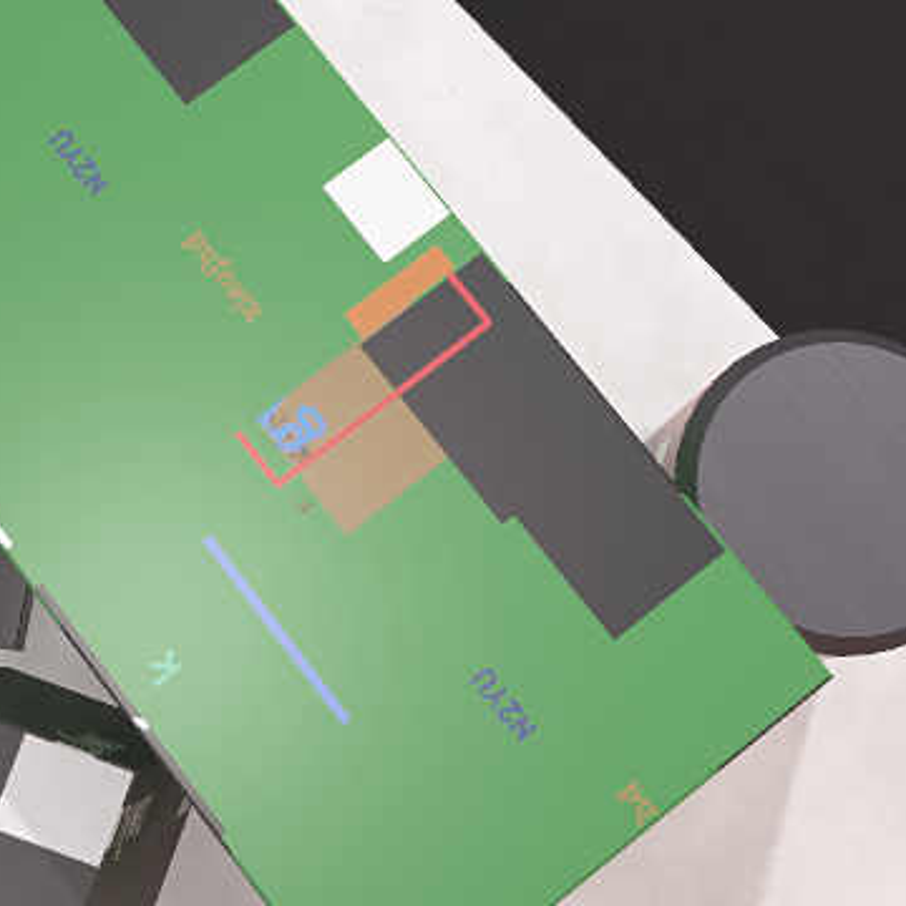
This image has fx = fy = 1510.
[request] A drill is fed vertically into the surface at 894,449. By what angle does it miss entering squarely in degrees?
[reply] About 0 degrees.
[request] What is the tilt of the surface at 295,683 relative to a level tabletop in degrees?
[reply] About 0 degrees.
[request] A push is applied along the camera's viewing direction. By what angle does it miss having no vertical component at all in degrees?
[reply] About 81 degrees.
